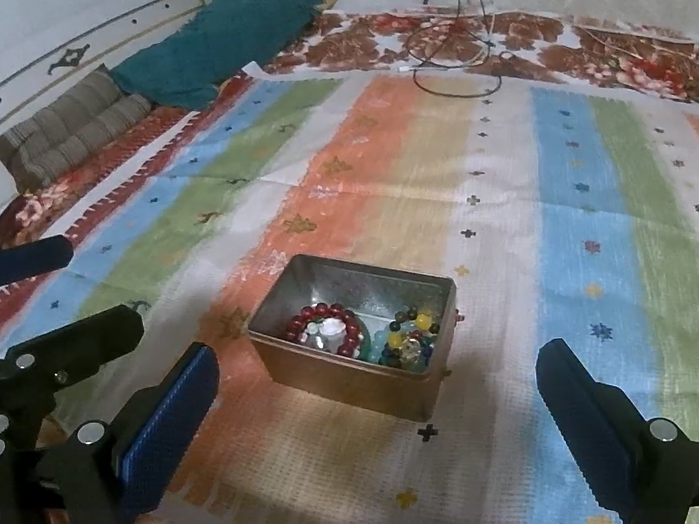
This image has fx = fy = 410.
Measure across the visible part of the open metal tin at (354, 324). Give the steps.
Real span ≈ 11.3 cm
Edges: (335, 401), (369, 265)
Span in the image = sqrt((369 - 335)^2 + (401 - 265)^2) = 140 px
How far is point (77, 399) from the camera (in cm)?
28.9
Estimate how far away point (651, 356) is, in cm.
29.4
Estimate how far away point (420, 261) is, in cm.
41.6
